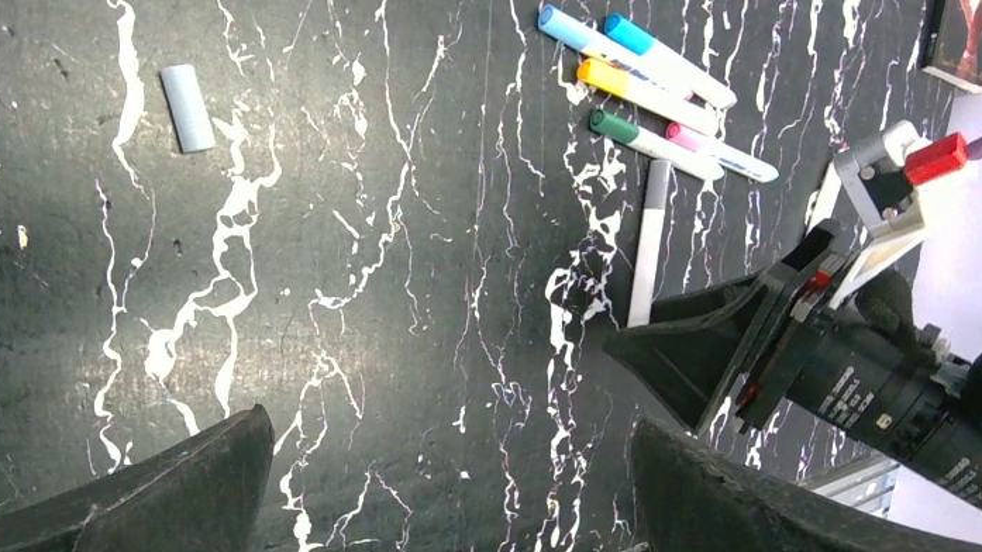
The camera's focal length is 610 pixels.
my fingertips and the pen cap at (609, 126), less than 11 centimetres apart? Write 1 for yes and 0 for no.
0
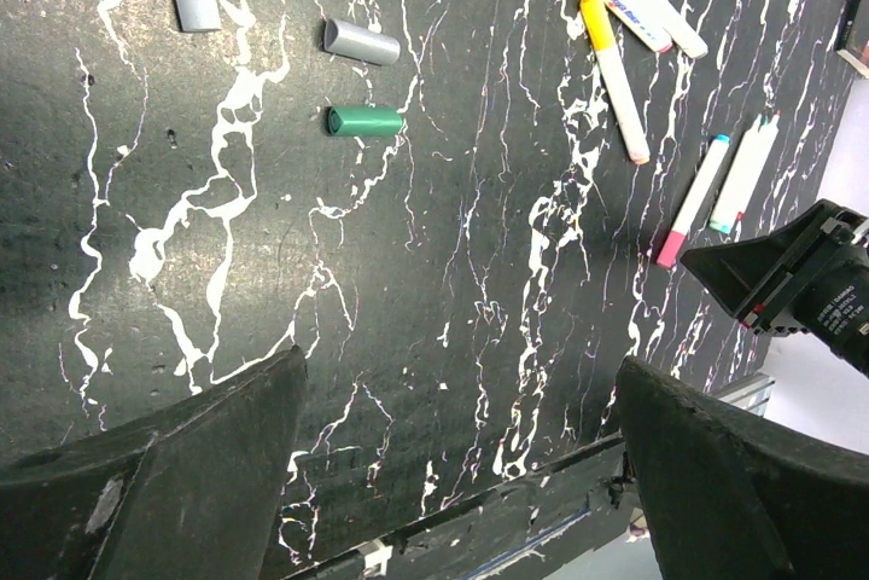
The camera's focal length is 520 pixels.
my fingertips and the yellow cap at (607, 42), less than 15 centimetres apart? Write 1 for yes and 0 for no.
0
